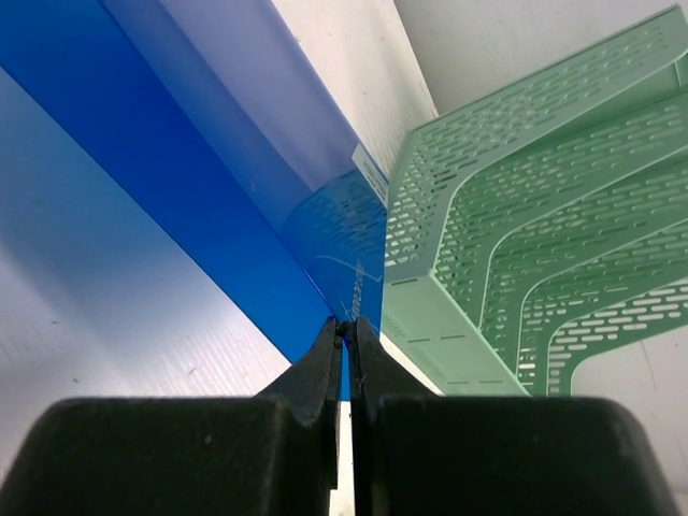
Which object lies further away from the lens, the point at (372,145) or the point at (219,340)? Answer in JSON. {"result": "point at (372,145)"}
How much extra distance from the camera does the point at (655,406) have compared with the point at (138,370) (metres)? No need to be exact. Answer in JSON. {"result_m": 0.46}
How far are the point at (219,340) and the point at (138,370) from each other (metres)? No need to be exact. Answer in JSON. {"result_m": 0.05}
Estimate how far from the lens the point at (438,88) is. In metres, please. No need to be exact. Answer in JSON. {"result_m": 0.63}
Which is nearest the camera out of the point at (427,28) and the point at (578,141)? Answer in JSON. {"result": "point at (578,141)"}
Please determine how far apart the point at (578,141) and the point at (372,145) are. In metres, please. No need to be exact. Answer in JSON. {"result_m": 0.21}
